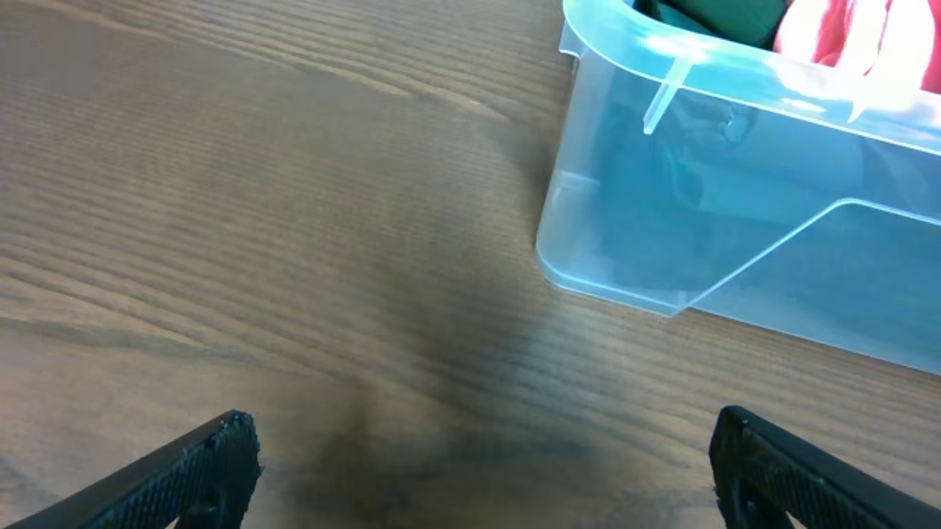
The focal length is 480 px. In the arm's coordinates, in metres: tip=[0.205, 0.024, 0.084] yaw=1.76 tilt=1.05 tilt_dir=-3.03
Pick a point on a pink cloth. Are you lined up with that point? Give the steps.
Pink cloth: at (871, 37)
Going straight down, the gripper lands at: (435, 503)
Gap right in the picture ≈ 0.129 m
Gap up in the picture ≈ 0.125 m
Picture right, in the arm's axes = (cos(yaw), sin(yaw)) = (cos(1.76), sin(1.76)) = (-0.188, 0.982)
Picture up, in the arm's axes = (-sin(yaw), cos(yaw)) = (-0.982, -0.188)
Move = gap right × picture right + gap up × picture up = 0.129 × (-0.188, 0.982) + 0.125 × (-0.982, -0.188) = (-0.147, 0.103) m
New position = tip + move = (0.205, 0.024) + (-0.147, 0.103) = (0.058, 0.127) m
Length of the move = √((-0.147)² + 0.103²) = 0.179 m
Lined up (within 0.02 m)? 0.179 ≥ 0.02, so no
